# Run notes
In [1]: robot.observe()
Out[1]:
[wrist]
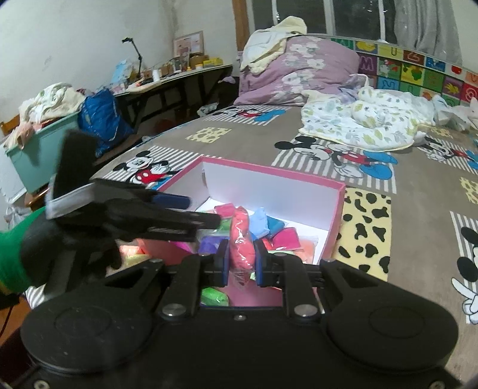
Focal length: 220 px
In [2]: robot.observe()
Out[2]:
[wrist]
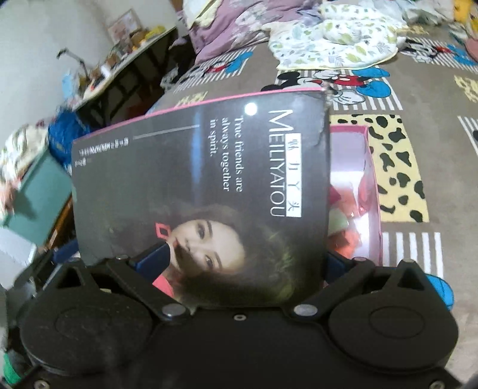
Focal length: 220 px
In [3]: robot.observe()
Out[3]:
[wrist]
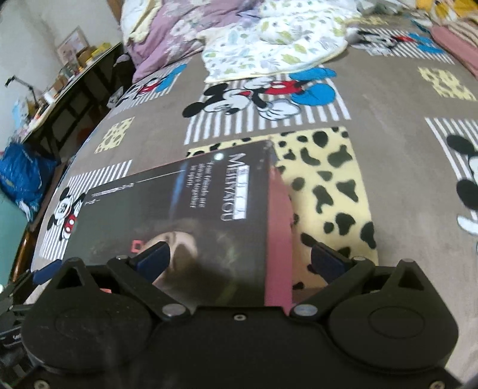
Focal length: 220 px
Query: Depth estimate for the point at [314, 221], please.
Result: Close to 27.8 centimetres.
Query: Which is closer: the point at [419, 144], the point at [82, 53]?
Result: Should be the point at [419, 144].
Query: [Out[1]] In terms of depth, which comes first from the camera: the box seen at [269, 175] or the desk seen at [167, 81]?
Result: It looks like the box is nearer.
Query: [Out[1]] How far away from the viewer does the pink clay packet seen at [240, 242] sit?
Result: Somewhere near 12.3 centimetres.
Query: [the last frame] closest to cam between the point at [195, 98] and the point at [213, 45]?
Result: I'd say the point at [195, 98].
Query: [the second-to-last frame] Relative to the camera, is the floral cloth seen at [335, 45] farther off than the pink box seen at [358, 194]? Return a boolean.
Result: True
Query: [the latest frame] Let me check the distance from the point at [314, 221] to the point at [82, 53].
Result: Approximately 204.3 centimetres.
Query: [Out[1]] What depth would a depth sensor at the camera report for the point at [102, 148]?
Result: Close to 113.1 centimetres.
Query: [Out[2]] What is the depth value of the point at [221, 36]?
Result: That's 91.7 centimetres.
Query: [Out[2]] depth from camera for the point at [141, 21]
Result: Approximately 135.2 centimetres.
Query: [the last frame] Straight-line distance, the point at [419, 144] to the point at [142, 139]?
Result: roughly 62.9 centimetres
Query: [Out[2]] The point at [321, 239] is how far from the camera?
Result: Close to 9.9 centimetres.
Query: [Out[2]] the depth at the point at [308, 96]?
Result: About 10.2 centimetres from the camera.
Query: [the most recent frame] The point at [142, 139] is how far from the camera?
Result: 54.9 centimetres.
